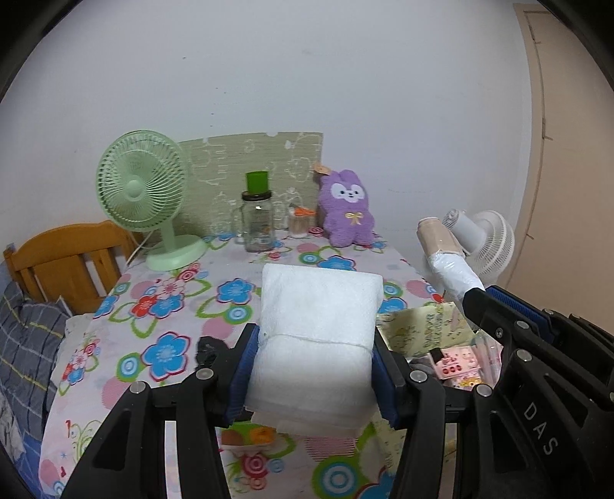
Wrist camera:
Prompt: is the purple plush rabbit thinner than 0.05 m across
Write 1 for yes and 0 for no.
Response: 0

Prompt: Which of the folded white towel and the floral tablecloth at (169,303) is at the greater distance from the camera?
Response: the floral tablecloth

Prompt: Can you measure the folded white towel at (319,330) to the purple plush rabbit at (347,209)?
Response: about 0.513 m

